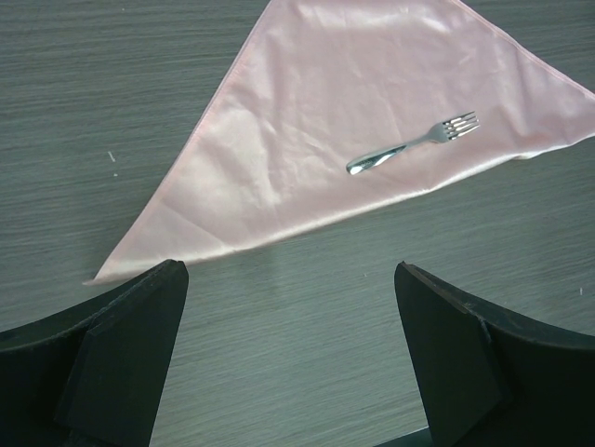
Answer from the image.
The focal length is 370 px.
The z-distance from the camera to pixel <530, 325> is 0.082 m.
The distance between the lens and pixel <76, 169> is 0.333 m.
The direct distance between pixel <76, 169> and pixel <322, 318> works out to 0.274 m.
Looking through the camera, pixel <521, 178> is about 0.438 m away.
Pixel <267, 347> lies at roughly 0.359 m from the camera.
